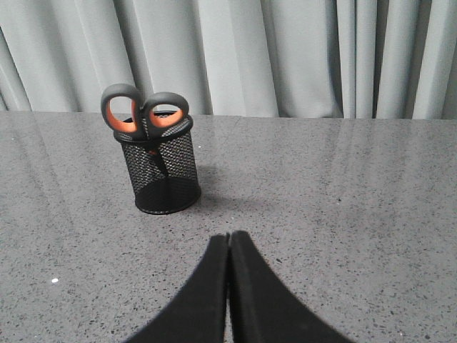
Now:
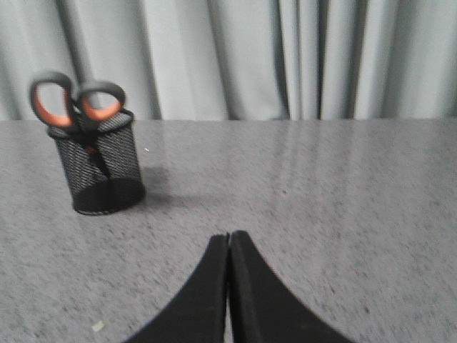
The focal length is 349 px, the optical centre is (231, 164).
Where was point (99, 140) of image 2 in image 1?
[161, 145]
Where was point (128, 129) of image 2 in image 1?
[188, 134]
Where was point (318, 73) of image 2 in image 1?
[376, 70]
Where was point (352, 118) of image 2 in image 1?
[411, 118]
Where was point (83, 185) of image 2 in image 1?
[145, 183]
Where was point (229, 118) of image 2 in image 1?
[280, 114]
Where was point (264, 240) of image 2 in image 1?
[320, 251]
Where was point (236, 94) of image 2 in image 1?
[287, 90]
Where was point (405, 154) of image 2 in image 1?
out of view
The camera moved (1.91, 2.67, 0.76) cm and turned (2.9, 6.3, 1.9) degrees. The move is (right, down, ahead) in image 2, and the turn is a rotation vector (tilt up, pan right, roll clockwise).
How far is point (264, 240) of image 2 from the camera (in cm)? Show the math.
Match in image 1: (320, 251)
Lens distortion: small
Corrected for the turn = (320, 251) rotated by (-2.9, -6.3, -1.9) degrees = (284, 266)
Shift in y = 266 − 240 = 26 px
Pixels from centre = 266 − 164 = 102 px
Depth = (focal length × move down − pixels from centre × move ahead) ÷ shift = (349 × 2.67 − 102 × 0.76) ÷ 26 = (931.83 − 77.52) ÷ 26 = 854.31 ÷ 26 = 32.9 cm
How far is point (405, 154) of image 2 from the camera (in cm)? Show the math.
Match in image 1: out of view, so can't triangulate
Depth ≈ 47.9 cm
